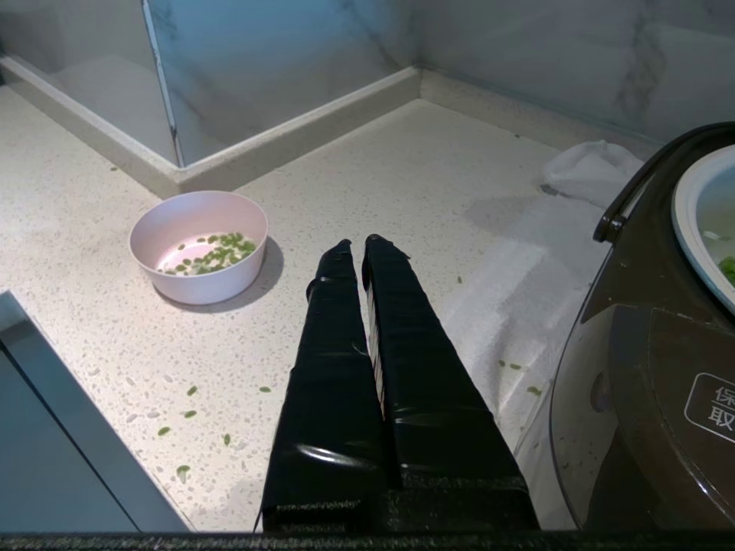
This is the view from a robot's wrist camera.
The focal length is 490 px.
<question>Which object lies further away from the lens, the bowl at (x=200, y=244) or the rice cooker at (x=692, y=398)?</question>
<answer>The bowl.</answer>
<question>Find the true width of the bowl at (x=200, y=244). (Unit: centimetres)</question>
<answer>Around 11.6 centimetres.</answer>
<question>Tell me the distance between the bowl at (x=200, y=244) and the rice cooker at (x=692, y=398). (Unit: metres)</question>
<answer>Around 0.410 metres.</answer>
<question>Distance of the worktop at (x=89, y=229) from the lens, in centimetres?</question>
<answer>Around 49.6 centimetres.</answer>
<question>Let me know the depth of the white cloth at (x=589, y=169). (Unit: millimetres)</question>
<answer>Around 508 millimetres.</answer>
